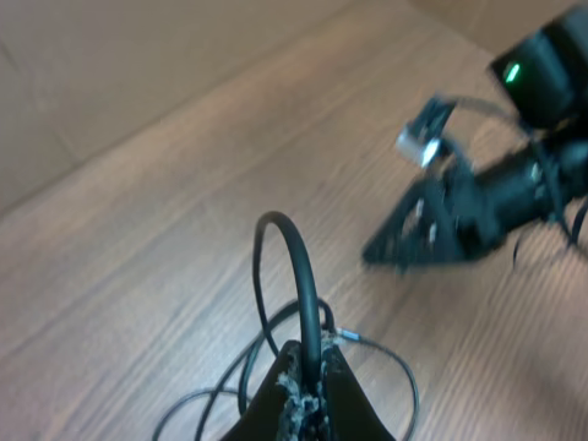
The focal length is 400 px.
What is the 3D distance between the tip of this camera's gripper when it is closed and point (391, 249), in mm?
224

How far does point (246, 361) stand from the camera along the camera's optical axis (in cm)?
46.6

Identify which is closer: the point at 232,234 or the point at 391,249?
the point at 391,249

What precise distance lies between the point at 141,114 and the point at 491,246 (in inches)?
20.54

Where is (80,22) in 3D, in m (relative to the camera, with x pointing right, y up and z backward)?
(-0.233, 0.216, -0.447)

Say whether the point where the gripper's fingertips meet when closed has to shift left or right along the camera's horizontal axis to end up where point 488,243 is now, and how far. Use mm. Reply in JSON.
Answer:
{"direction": "right", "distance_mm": 133}

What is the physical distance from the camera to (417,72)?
0.75 meters

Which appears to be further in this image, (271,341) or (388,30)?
(388,30)

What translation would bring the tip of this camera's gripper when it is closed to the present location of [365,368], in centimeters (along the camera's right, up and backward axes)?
(8.2, -14.5, -38.1)

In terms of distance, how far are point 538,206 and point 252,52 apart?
1.865ft

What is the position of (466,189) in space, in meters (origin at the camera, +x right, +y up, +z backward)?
(0.124, 0.022, -0.278)

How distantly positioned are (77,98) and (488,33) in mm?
756

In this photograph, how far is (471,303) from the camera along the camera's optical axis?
0.53 meters

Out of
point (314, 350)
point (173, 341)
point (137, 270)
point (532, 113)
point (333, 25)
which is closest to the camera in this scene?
point (314, 350)

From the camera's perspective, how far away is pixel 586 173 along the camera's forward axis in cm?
26.3

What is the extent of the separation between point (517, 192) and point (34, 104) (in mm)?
509

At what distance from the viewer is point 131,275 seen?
0.51 m

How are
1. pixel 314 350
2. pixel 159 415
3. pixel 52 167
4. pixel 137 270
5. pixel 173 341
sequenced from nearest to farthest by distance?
pixel 314 350
pixel 159 415
pixel 173 341
pixel 137 270
pixel 52 167

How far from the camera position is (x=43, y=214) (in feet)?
1.77

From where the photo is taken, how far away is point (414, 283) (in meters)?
0.54

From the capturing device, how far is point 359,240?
0.56 m

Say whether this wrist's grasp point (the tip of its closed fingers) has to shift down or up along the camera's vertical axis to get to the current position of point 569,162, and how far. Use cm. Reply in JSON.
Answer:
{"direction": "up", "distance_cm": 7.5}

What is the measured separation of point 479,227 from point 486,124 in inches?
20.10

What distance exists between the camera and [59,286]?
496mm

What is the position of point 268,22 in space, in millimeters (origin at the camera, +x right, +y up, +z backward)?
(-42, 337, -681)

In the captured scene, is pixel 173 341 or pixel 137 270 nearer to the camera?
pixel 173 341

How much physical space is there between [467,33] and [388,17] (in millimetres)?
169
